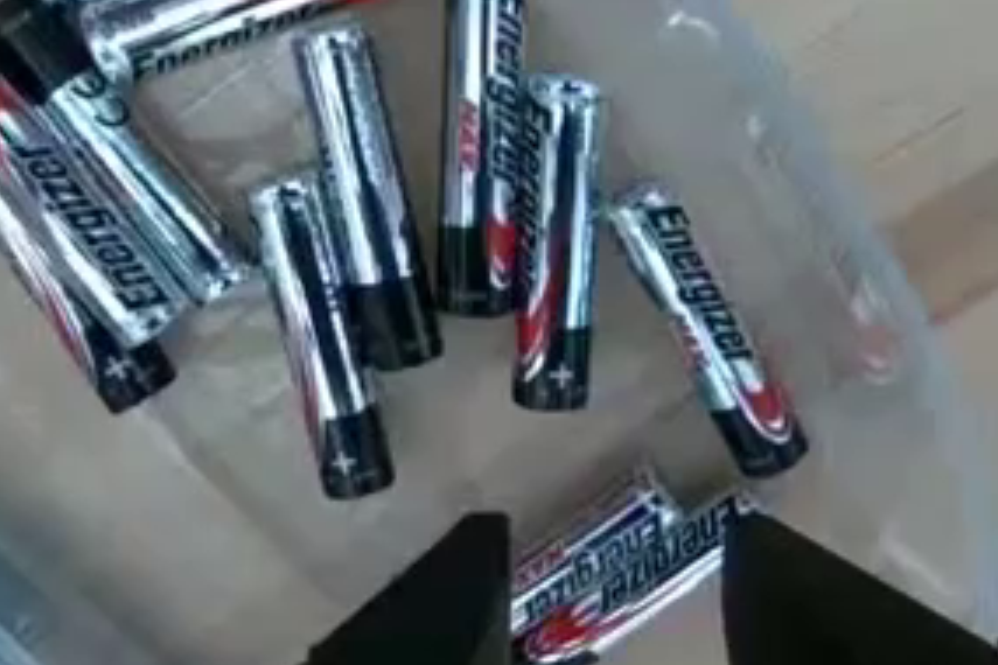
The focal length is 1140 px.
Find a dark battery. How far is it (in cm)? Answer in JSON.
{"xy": [558, 194], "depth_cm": 15.1}
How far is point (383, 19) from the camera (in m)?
0.15
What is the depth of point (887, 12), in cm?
18.5
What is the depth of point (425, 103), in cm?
15.5
